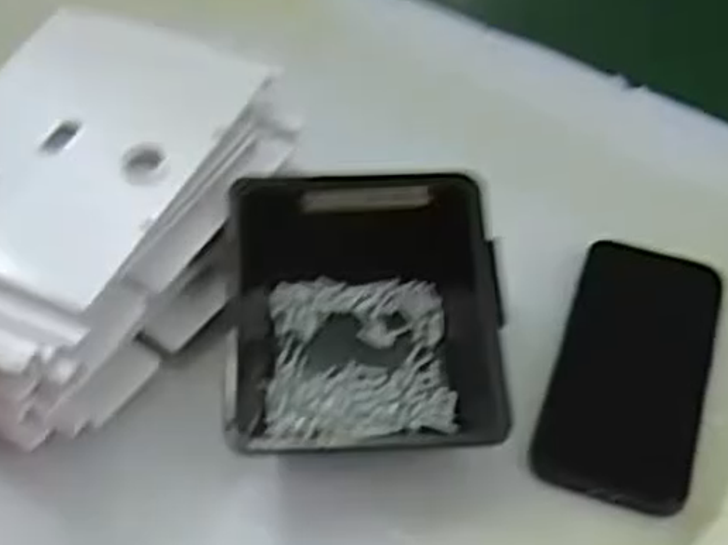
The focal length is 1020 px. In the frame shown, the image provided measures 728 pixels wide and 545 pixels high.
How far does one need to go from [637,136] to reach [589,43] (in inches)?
30.20

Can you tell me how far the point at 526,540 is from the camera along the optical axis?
1.455 ft

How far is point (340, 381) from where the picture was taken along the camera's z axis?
48.6 centimetres

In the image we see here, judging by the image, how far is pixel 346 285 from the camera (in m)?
0.53

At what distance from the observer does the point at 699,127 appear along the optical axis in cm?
60.7

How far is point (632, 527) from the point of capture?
0.45 metres

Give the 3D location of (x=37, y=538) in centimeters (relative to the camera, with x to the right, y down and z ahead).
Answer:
(-14.1, 11.5, 43.7)

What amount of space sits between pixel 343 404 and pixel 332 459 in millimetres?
27

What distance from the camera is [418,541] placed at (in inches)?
17.55

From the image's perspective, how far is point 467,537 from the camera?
444 mm

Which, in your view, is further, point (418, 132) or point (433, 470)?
point (418, 132)

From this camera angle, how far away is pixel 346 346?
503 mm

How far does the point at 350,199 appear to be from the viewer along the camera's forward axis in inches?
19.68

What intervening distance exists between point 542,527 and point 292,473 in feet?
0.38

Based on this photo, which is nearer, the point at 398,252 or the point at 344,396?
the point at 344,396

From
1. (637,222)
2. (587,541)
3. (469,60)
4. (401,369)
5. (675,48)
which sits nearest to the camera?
(587,541)

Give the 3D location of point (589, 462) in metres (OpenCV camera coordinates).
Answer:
(0.103, 0.087, 0.464)

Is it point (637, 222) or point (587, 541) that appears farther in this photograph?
point (637, 222)

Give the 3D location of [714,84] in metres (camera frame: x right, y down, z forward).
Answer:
(0.429, -0.229, 1.257)

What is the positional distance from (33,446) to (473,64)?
0.35 meters

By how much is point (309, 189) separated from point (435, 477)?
15.1 centimetres

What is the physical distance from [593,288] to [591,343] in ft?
0.11

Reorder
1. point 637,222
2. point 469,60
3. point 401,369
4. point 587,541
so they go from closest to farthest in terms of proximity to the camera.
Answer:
point 587,541 → point 401,369 → point 637,222 → point 469,60
